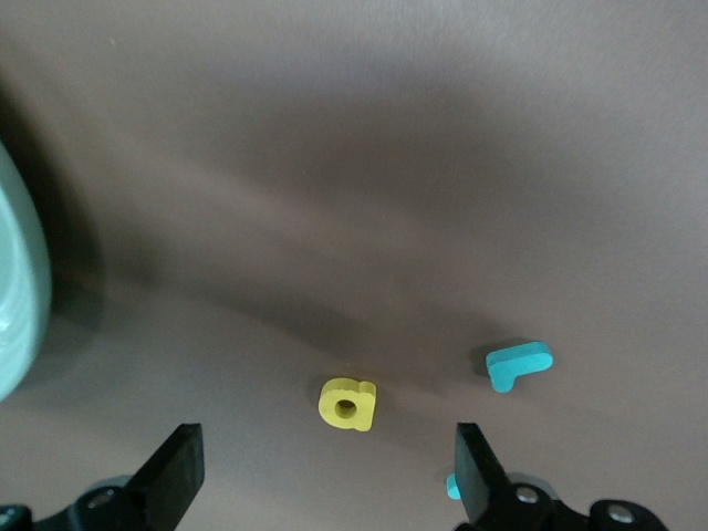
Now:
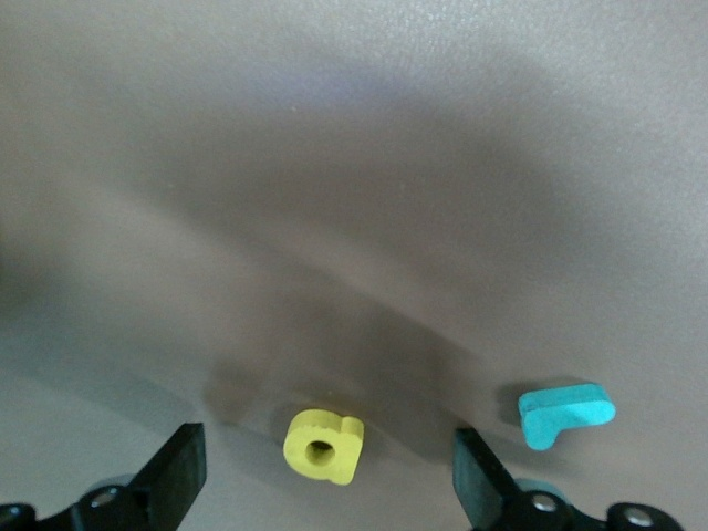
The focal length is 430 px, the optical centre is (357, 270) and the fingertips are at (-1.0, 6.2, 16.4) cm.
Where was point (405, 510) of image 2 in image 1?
[412, 446]
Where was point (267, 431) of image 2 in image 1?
[305, 397]
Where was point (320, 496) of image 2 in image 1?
[348, 442]
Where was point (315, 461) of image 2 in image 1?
[343, 416]
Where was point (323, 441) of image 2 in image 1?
[347, 400]
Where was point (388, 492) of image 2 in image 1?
[398, 434]
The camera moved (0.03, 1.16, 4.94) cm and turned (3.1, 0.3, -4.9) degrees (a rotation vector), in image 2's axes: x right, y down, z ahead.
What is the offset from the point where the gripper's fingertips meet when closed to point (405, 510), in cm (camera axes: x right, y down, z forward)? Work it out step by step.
In image 1: (412, 446)
Lens distortion: small
Without the rotation = (412, 446) rotated by (-3.1, -0.3, 4.9) degrees = (394, 478)
Shift in y = 478 - 510 = -32 px
Pixels from centre = 478 - 270 = 208 px
Depth = (focal length · move down - pixels from centre · move ahead) / shift = (430 · 1.16 - 208 · 4.94) / (-32) = (498.8 - 1027.52) / (-32) = -528.72 / (-32) = 16.5 cm
Right of the camera = (x - centre x) · depth / focal length = (405 - 357) · 16.5 / 430 = 1.8 cm
Down from the camera = (y - centre y) · depth / focal length = (510 - 270) · 16.5 / 430 = 9.2 cm
Offset = (right, down, depth) - fingertips = (1.8, 9.2, 16.5) - (-1.0, 6.2, 16.4) = (2.8, 3.0, 0.1) cm
Between the fingers? no
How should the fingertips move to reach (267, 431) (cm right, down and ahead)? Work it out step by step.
In image 1: (305, 397)
Lens distortion: small
Without the rotation = (305, 397) rotated by (-3.1, -0.3, 4.9) degrees = (290, 418)
Shift in x = 290 - 267 = 23 px
Pixels from centre = 290 - 357 = -67 px
Depth = (focal length · move right - pixels from centre · move ahead) / shift = (430 · 0.03 - (-67) · 4.94) / 23 = (12.9 - (-330.98)) / 23 = 343.88 / 23 = 15.0 cm
Right of the camera = (x - centre x) · depth / focal length = (267 - 357) · 15.0 / 430 = -3.1 cm
Down from the camera = (y - centre y) · depth / focal length = (431 - 270) · 15.0 / 430 = 5.6 cm
Offset = (right, down, depth) - fingertips = (-3.1, 5.6, 15.0) - (-1.0, 6.2, 16.4) = (-2.1, -0.6, -1.4) cm
Between the fingers? maybe
